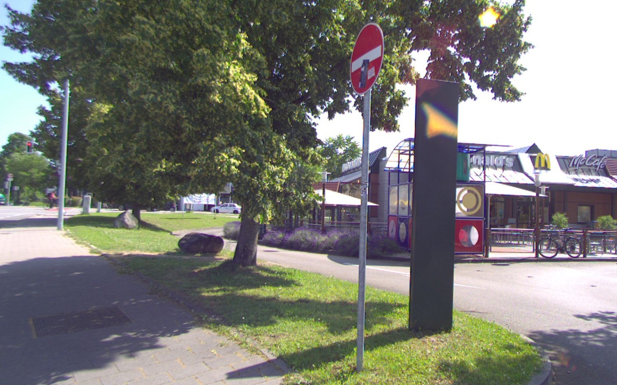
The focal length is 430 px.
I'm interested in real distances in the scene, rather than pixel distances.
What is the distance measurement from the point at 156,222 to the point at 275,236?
13911 millimetres

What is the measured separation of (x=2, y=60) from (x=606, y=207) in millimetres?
31884

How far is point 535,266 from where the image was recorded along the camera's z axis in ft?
42.2

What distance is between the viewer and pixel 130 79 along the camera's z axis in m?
4.19

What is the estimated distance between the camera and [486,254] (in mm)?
14643

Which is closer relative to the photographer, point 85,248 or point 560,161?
point 85,248

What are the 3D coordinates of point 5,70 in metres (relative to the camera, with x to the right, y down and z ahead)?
(-5.16, -2.02, 7.76)

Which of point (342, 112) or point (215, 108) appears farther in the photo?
point (342, 112)

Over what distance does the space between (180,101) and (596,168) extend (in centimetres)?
2990

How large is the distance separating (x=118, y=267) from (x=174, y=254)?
272 centimetres

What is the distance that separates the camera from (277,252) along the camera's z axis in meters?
15.6

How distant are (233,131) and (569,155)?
28625 mm

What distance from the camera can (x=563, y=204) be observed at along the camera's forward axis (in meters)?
26.8

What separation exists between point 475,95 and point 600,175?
25190mm

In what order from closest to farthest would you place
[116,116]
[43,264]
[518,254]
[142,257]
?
[116,116]
[43,264]
[142,257]
[518,254]

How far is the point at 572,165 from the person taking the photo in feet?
85.5

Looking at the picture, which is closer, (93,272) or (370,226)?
(370,226)

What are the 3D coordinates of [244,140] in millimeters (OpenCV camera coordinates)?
(-777, -614, 5383)

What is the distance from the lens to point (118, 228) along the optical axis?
1994 cm

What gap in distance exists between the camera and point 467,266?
12.9 m

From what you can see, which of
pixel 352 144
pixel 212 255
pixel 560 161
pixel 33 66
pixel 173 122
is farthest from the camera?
pixel 352 144

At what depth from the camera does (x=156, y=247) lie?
11969mm

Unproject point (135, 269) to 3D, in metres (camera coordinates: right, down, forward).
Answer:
(-3.09, 1.34, 7.98)
